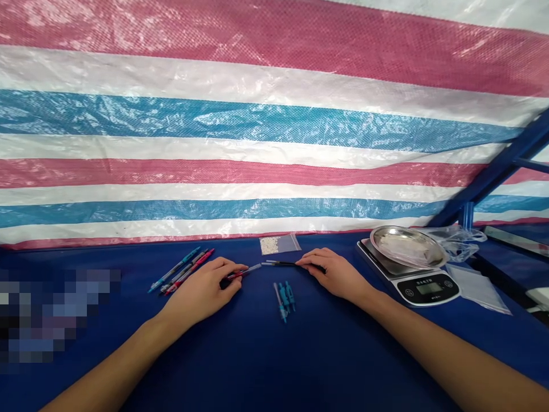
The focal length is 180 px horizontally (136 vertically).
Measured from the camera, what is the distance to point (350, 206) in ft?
1.561

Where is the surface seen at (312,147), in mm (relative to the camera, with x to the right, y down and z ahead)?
(74, -152, 345)

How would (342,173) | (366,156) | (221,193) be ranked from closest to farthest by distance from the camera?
(366,156) → (342,173) → (221,193)

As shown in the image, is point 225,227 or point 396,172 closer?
point 396,172

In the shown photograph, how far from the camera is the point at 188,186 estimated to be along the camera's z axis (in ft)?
1.385

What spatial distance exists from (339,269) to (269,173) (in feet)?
0.965

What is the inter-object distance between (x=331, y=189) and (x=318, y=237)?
0.184 meters

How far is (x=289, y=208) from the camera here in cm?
47.9

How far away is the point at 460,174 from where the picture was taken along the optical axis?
0.390 metres

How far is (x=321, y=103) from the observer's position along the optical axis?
298 mm

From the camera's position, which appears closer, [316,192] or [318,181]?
[318,181]

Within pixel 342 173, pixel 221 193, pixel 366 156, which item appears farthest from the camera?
pixel 221 193

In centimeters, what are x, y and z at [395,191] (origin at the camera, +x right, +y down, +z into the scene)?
(30.3, -4.8, 43.3)

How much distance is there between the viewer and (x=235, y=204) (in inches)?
18.26

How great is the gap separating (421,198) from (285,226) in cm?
36.0

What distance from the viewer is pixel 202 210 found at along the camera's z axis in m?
0.467

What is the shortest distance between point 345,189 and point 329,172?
0.330 ft

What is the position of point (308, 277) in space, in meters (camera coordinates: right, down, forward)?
(0.072, 0.201, 0.376)

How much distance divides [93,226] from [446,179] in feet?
2.838

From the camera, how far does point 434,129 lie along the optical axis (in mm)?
317

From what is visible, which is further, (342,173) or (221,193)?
(221,193)

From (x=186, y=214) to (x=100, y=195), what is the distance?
180 millimetres

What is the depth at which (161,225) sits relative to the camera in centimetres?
48.2
